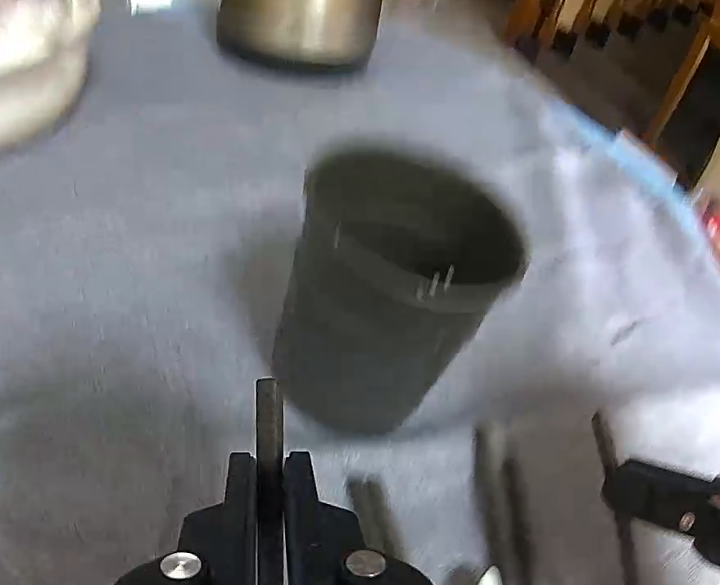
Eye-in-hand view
Q: What's the depth of the spot at pixel (425, 466) in this frame? No need to be exact.
A: Around 23 cm.
Q: What's the range from the camera to the spot at pixel (30, 36)? No need to be exact.
A: I'd say 26 cm.
Q: Can you tell how far the spot at pixel (2, 566) is from the camera? No need to be exact.
A: It's roughly 14 cm from the lens.
Q: Tell me how far into the scene the spot at pixel (35, 319) sits, measured from the camera. No need to be exact.
A: 22 cm from the camera.
